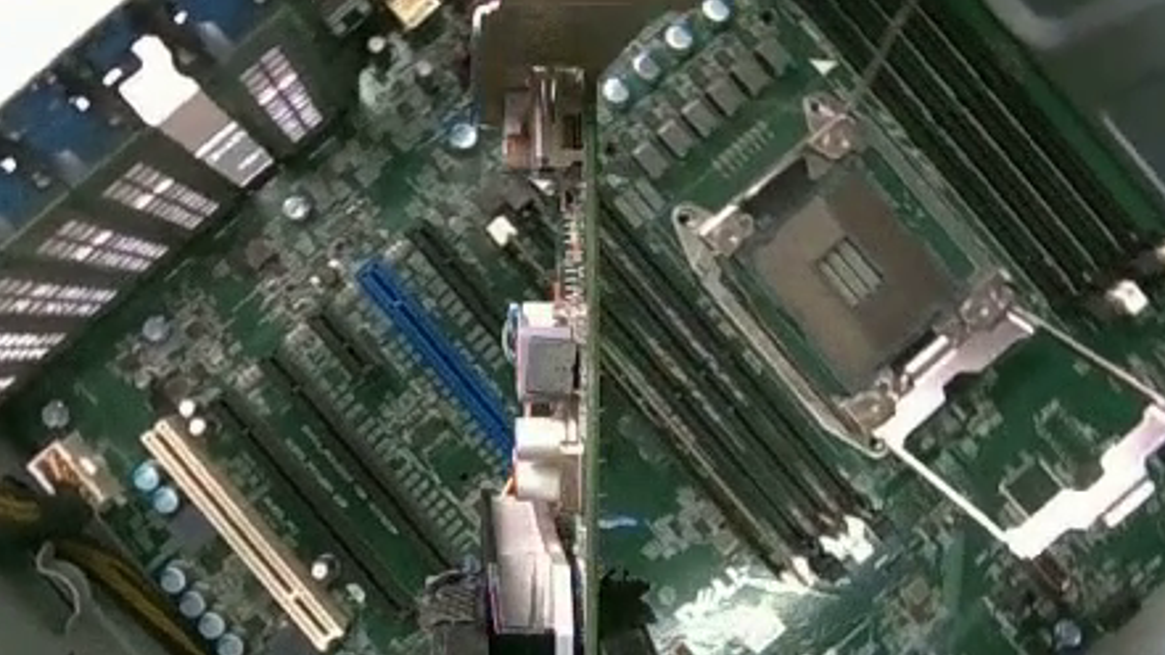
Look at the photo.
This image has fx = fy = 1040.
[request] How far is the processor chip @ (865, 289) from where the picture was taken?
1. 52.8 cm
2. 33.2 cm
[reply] 2.
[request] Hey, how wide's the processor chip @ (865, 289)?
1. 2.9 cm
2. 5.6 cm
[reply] 2.
